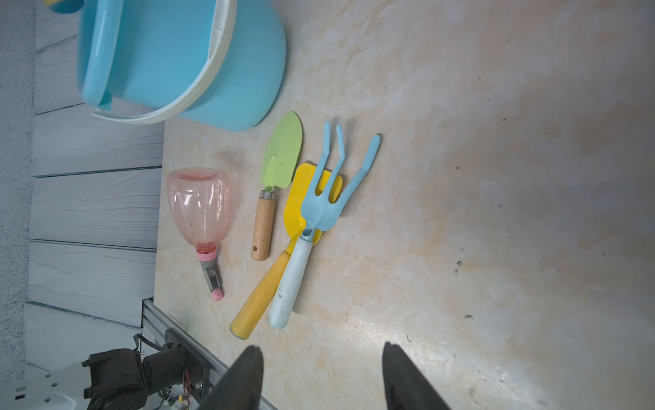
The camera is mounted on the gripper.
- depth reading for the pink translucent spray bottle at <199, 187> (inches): 13
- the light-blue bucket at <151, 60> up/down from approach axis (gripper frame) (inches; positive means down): -4
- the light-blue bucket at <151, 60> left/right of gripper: left
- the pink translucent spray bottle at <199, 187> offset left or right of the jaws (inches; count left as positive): 7
